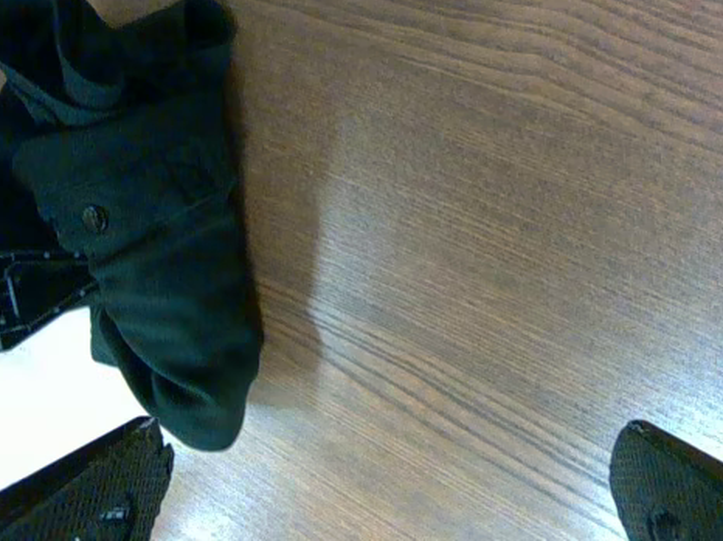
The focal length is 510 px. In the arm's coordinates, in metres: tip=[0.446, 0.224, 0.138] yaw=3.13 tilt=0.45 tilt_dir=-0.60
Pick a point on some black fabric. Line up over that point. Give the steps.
Black fabric: at (103, 121)
Going straight down, the gripper lands at: (512, 283)
Offset right in the picture ≈ -0.172 m
Offset up in the picture ≈ 0.071 m
Picture right, in the arm's axes = (cos(yaw), sin(yaw)) = (cos(3.13), sin(3.13)) = (-1.000, 0.012)
Picture up, in the arm's axes = (-sin(yaw), cos(yaw)) = (-0.012, -1.000)
Move = offset right × picture right + offset up × picture up = -0.172 × (-1.000, 0.012) + 0.071 × (-0.012, -1.000) = (0.171, -0.073) m
Goal = tip + move = (0.446, 0.224) + (0.171, -0.073) = (0.617, 0.151) m
Distance to move = √(0.171² + (-0.073)²) = 0.186 m
Lined up before moving (within 0.02 m)? 0.186 ≥ 0.02, so no
